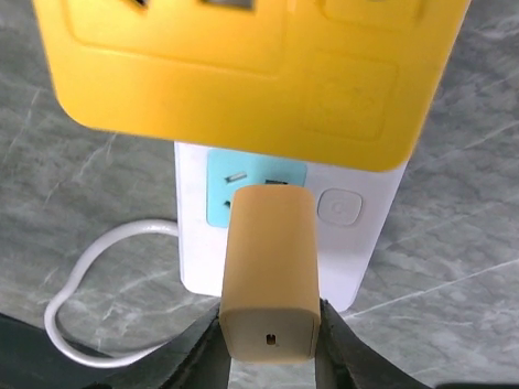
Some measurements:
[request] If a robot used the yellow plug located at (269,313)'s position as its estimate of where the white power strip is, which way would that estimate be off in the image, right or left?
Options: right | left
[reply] left
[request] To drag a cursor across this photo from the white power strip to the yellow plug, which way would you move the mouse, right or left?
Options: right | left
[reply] left
